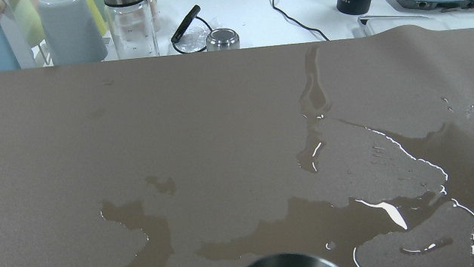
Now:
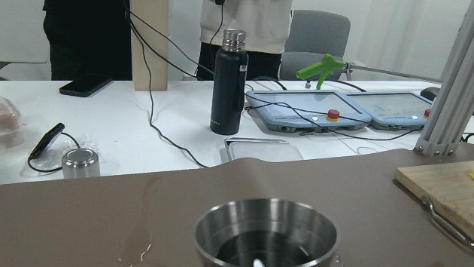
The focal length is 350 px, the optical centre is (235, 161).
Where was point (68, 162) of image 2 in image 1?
[213, 41]
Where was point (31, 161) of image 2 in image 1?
[175, 45]
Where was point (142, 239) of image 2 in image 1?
[318, 99]
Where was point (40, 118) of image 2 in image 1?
[167, 7]
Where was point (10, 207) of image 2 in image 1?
[191, 72]
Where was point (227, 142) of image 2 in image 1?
[362, 21]
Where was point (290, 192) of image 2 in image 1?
[462, 59]
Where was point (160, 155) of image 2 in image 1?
[290, 37]
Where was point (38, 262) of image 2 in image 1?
[232, 114]
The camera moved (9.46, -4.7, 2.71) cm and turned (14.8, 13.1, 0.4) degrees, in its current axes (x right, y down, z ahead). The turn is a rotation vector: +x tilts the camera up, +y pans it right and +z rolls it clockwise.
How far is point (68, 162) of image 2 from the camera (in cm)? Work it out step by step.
Match in image 1: (213, 41)
Lens distortion: small
With the camera's turn undone = (213, 41) rotated by (-14.8, -13.1, -0.4) degrees = (132, 134)
Parallax in x = 132 - 68 = 64 px
Pixels from centre = 132 - 235 = -103 px
Depth = (focal length × move right - pixels from centre × move ahead) / parallax = (350 × 9.46 - (-103) × 2.71) / 64 = (3311 - (-279.13)) / 64 = 3590.13 / 64 = 56.1 cm
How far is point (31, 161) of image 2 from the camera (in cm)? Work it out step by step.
Match in image 1: (175, 45)
Lens distortion: small
With the camera's turn undone = (175, 45) rotated by (-14.8, -13.1, -0.4) degrees = (92, 136)
Parallax in x = 92 - 31 = 61 px
Pixels from centre = 92 - 235 = -143 px
Depth = (focal length × move right - pixels from centre × move ahead) / parallax = (350 × 9.46 - (-143) × 2.71) / 61 = (3311 - (-387.53)) / 61 = 3698.53 / 61 = 60.6 cm
